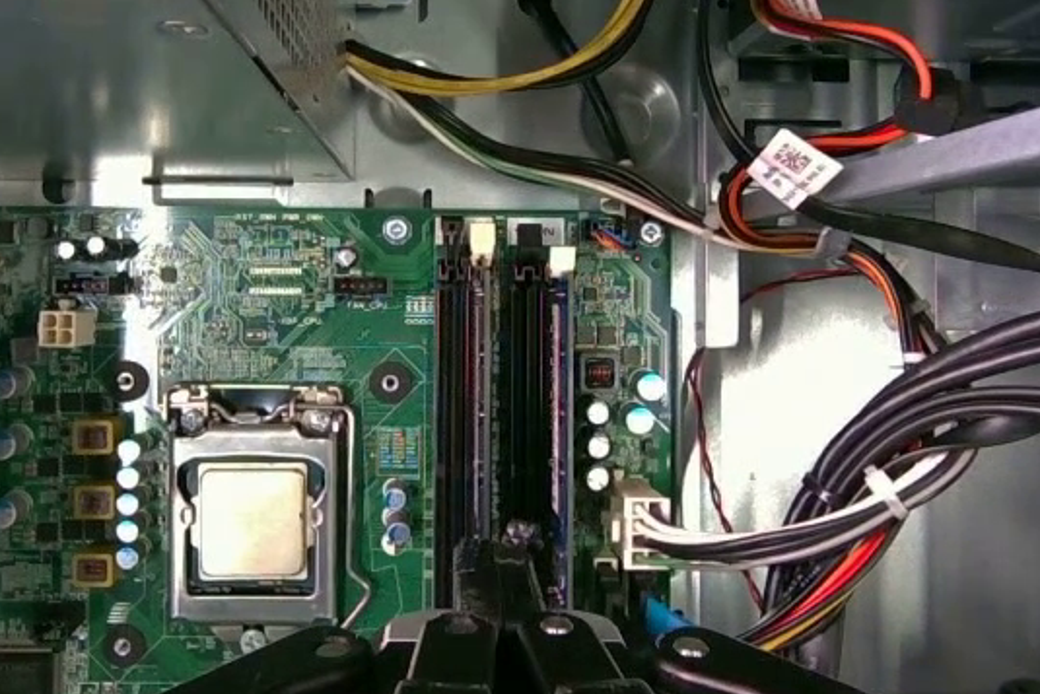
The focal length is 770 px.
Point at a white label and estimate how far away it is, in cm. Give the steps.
Location: (792, 172)
Edge pixels: (766, 146), (818, 189)
Size in pixels = sqrt((818 - 766)^2 + (189 - 146)^2) = 67 px
True size ≈ 1.3 cm
Depth = focal length * true size / size in pixels = 770 * 1.3 / 67 = 14.9 cm
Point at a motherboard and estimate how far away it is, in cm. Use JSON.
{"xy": [140, 444], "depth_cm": 21.7}
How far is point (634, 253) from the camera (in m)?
0.22
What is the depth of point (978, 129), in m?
0.11
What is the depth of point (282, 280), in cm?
22.1
